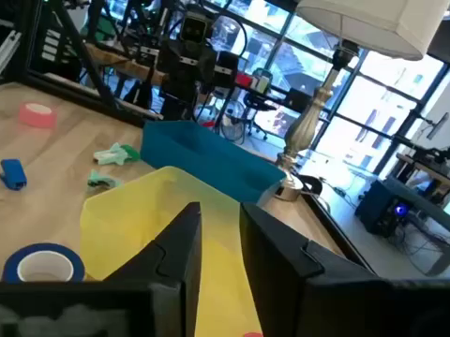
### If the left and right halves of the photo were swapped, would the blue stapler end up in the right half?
yes

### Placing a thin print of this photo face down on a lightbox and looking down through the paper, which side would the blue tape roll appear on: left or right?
right

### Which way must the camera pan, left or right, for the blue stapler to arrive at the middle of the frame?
left

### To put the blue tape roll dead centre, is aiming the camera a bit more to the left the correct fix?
yes

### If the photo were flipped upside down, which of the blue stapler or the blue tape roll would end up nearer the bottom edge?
the blue stapler

